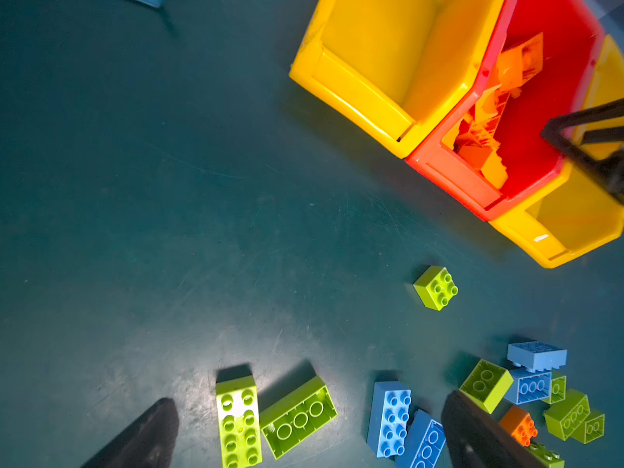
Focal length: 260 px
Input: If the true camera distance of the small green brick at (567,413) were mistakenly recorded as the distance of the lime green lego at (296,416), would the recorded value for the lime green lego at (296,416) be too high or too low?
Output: too high
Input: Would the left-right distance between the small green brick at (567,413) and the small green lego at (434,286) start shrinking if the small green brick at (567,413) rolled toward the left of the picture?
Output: yes
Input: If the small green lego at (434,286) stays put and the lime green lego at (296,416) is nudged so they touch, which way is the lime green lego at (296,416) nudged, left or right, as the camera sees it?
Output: right
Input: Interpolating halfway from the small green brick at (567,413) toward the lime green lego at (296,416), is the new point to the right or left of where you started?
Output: left
